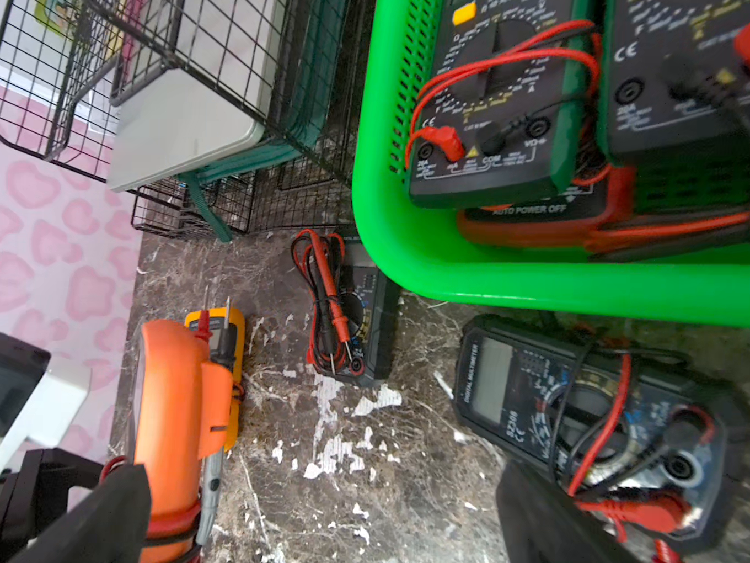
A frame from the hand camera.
In which direction, left or right, would the black meter at (515,366) travel across the frame if it were taken away from the middle?
(A) left (B) right

(B)

If this image were projected onto a see-through screen, is the green basket at (684,288) on the right or left for viewers on the projector's side?
(A) left (B) right

(B)

